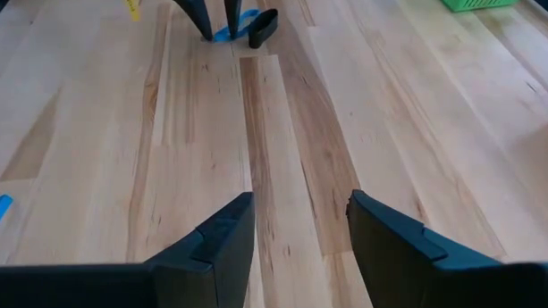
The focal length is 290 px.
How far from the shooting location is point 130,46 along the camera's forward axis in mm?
348

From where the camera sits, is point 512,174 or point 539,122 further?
point 539,122

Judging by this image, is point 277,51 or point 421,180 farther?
point 277,51

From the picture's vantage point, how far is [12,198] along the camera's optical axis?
0.233 metres

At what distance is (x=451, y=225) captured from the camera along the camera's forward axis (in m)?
0.216

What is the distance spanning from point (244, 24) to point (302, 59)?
3.89 inches

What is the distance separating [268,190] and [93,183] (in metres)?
0.147

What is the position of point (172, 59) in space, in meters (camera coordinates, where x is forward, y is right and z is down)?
(0.332, -0.116, -0.109)

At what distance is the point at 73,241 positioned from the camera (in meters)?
0.216

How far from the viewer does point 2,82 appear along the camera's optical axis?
1.033 ft

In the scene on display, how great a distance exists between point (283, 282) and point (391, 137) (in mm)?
158

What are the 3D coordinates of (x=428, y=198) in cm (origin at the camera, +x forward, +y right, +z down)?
(22.9, 12.4, 3.6)

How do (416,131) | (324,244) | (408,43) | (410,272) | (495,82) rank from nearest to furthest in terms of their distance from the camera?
(410,272) → (324,244) → (416,131) → (495,82) → (408,43)

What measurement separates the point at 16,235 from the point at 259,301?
0.623ft

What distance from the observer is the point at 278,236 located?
0.706 ft

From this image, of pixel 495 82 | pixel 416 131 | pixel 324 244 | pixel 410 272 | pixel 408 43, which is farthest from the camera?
pixel 408 43

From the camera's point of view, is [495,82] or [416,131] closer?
[416,131]

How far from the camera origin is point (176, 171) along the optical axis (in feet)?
0.814

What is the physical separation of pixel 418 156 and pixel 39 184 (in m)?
0.324

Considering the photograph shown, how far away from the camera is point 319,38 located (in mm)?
349

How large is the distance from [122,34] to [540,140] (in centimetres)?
46.4

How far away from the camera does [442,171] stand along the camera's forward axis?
0.797 feet

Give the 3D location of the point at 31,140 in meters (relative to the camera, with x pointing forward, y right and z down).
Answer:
(0.269, -0.225, -0.012)
